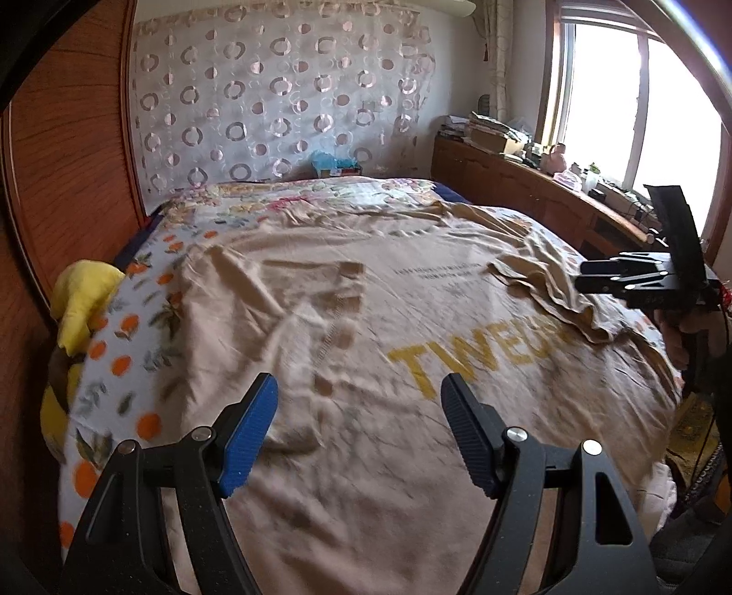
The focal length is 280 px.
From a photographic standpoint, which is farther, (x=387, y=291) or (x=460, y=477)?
(x=387, y=291)

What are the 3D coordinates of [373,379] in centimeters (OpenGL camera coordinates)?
(0.9, -4.6, -17.4)

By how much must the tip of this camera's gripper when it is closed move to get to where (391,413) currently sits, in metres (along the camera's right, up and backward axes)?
(0.019, -0.027, -0.025)

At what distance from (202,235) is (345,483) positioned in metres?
0.329

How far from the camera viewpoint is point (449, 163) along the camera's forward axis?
192.1cm

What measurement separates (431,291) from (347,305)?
7.8 cm

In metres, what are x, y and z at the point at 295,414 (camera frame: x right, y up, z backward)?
(-0.037, -0.062, -0.151)

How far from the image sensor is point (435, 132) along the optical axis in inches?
76.64

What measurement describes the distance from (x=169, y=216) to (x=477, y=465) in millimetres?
1217

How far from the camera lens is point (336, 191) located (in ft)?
3.981

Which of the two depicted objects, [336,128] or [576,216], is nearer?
[576,216]

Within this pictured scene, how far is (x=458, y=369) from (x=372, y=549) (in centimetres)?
12.7

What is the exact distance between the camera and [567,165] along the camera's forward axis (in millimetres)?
1208

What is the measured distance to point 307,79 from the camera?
1.437 m

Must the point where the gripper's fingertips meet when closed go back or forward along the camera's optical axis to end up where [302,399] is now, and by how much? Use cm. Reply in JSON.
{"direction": "forward", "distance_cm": 2.8}

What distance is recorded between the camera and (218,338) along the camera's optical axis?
184 mm

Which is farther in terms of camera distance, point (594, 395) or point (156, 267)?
point (156, 267)

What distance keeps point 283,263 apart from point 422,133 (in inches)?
87.24

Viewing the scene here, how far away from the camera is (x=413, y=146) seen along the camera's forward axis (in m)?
1.976

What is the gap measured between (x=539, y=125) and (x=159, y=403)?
234.1 cm

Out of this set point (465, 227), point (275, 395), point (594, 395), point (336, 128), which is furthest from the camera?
point (336, 128)

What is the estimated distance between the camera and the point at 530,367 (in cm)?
18.3

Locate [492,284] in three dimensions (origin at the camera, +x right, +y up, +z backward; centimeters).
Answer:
(13.4, 2.2, -26.0)

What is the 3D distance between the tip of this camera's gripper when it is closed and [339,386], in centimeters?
4.2

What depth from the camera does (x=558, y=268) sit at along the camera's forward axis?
28.6 centimetres

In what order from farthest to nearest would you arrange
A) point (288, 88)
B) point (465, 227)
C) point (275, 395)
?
point (288, 88)
point (465, 227)
point (275, 395)

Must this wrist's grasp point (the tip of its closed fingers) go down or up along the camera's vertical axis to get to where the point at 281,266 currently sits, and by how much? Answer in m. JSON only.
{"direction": "up", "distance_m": 0.073}
